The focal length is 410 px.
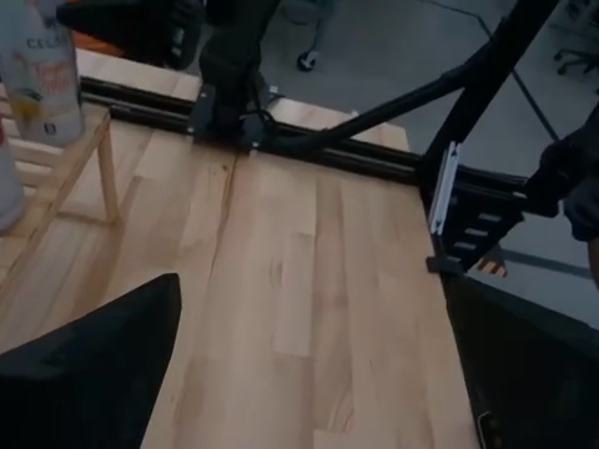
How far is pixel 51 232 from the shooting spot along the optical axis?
487mm

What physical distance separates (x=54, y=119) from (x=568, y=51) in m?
5.353

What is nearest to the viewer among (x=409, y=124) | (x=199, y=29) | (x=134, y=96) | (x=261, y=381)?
(x=199, y=29)

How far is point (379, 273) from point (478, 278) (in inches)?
58.16

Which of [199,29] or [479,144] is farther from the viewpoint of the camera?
[479,144]

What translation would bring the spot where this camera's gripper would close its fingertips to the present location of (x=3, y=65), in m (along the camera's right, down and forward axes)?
(-0.231, -0.141, 0.188)

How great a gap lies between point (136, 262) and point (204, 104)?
12.55 inches

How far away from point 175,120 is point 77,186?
0.654 ft

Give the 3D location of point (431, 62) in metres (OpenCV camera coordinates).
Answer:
(1.070, -1.315, 3.316)

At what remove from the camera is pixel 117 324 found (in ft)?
0.234

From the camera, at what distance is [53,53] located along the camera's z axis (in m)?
0.299

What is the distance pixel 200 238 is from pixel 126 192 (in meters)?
0.127

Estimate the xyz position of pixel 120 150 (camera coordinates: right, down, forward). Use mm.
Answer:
(-274, -114, 610)

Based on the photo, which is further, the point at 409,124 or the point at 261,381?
the point at 409,124

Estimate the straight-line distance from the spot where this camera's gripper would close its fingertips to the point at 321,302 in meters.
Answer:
0.425

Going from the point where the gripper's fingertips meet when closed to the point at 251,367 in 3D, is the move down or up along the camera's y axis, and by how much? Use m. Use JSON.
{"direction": "down", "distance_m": 0.138}

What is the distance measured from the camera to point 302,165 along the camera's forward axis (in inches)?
27.58

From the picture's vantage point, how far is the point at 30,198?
1.026 feet

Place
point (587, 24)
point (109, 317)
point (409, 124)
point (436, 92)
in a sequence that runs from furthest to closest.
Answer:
1. point (587, 24)
2. point (409, 124)
3. point (436, 92)
4. point (109, 317)

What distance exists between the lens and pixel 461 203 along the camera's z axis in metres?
0.766

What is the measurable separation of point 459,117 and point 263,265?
0.388 meters

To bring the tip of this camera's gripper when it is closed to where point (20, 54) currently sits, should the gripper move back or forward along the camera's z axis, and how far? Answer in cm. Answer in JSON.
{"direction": "forward", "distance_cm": 17.9}

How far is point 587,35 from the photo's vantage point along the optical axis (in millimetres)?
4760

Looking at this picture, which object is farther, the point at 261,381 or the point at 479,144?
the point at 479,144

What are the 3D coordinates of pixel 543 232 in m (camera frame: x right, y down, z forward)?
(1.361, 0.046, 2.277)

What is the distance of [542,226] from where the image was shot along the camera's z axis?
2.311 metres

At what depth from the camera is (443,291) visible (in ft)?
1.955
